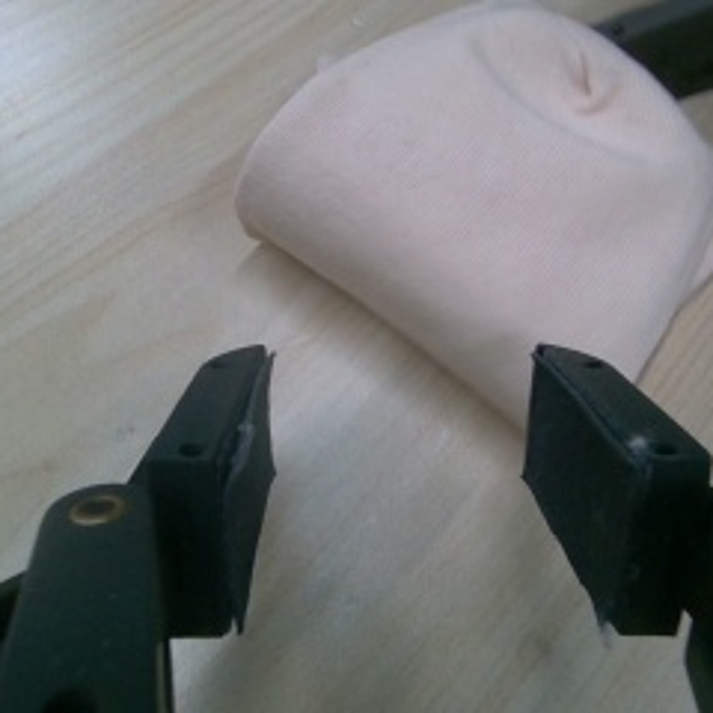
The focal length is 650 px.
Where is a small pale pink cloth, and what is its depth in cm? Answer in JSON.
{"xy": [485, 176], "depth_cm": 10.0}
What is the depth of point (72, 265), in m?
0.142
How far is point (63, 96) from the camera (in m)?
0.164
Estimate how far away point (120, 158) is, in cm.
15.6
